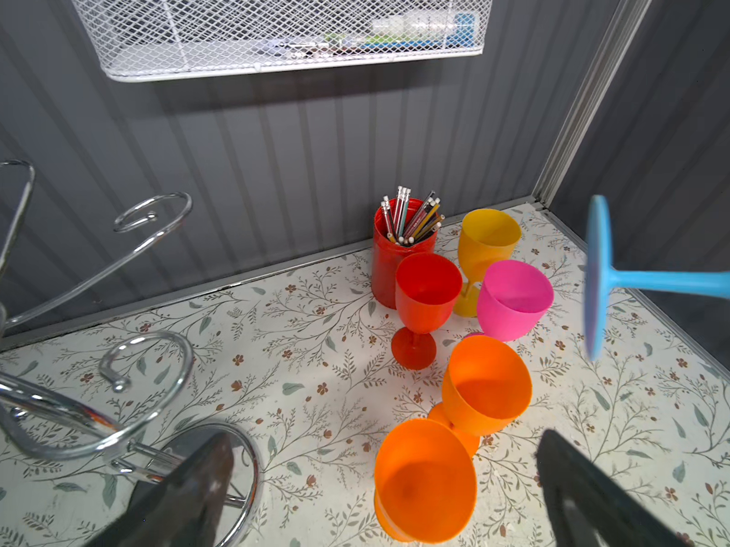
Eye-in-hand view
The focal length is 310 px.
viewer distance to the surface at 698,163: 48.8 cm
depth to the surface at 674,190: 52.7 cm
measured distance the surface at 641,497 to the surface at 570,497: 46.9 cm
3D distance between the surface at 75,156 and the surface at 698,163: 93.9 cm
